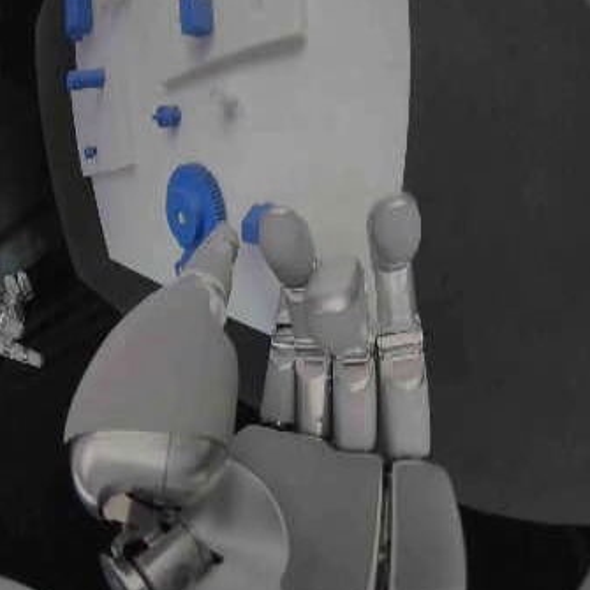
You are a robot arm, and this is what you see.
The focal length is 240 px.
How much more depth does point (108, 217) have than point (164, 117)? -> 12.0 cm
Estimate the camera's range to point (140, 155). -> 18.1 cm
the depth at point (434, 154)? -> 10.3 cm
